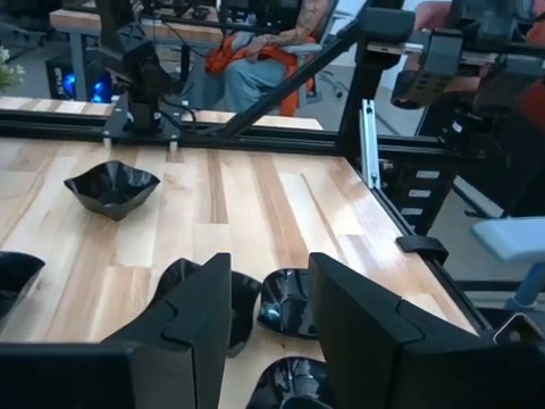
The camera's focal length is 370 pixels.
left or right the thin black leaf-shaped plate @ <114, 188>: left
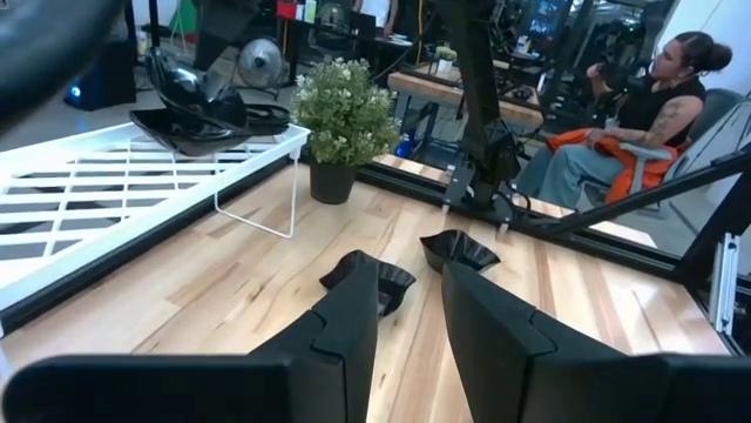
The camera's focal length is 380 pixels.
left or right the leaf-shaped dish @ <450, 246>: right
